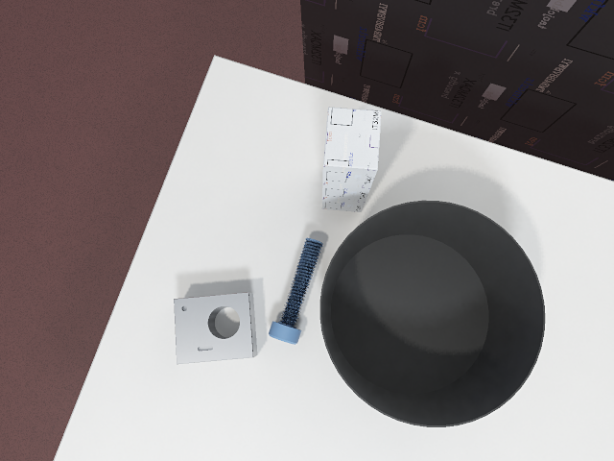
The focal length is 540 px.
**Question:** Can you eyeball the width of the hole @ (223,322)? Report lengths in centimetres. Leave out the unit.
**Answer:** 3.1

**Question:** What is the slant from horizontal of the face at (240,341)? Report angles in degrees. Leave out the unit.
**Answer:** 0

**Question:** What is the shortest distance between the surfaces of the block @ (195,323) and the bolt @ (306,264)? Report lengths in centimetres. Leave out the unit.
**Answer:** 1.4

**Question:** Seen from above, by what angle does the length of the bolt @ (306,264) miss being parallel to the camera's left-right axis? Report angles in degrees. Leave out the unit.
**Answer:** 72

